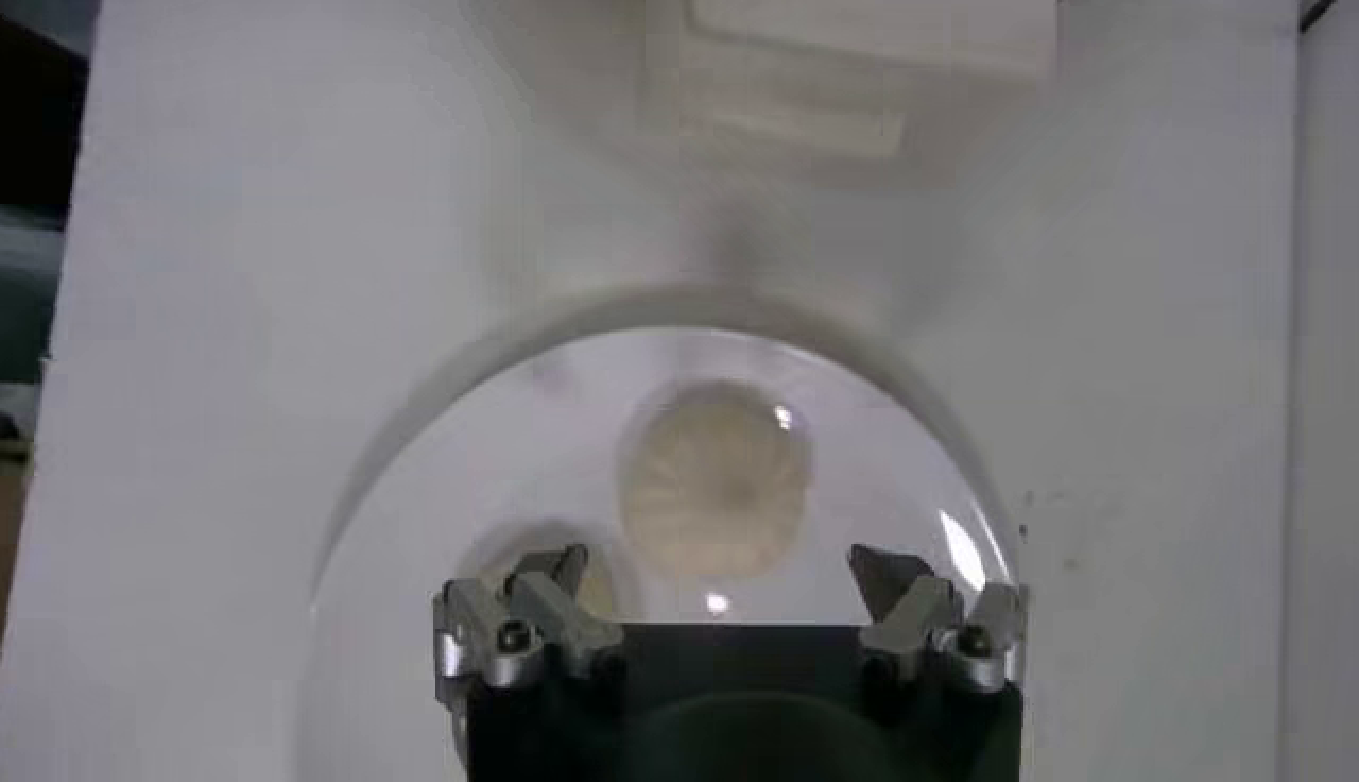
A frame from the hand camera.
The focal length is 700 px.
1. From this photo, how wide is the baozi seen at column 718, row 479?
0.086m
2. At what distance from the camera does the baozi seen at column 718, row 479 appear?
0.311m
